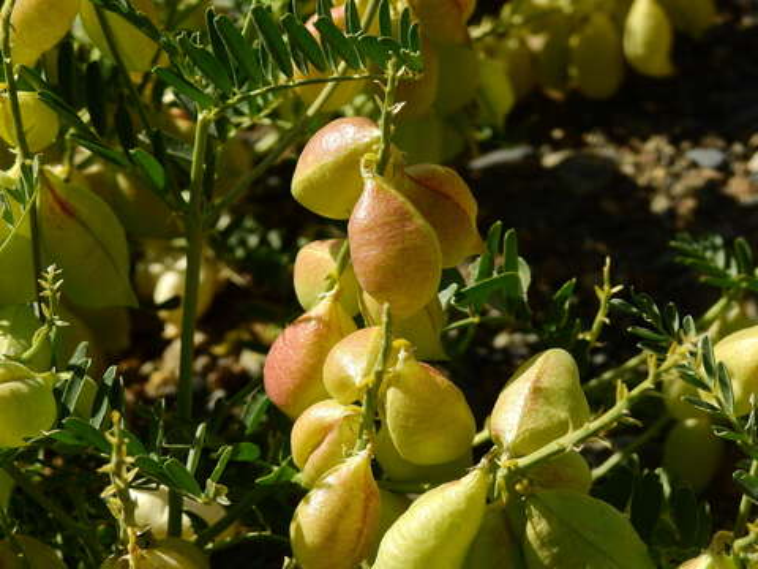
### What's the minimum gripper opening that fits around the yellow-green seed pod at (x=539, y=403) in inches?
0.6 inches

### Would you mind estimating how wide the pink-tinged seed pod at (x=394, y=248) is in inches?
0.6 inches

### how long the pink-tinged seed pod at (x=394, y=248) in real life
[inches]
1.1 inches

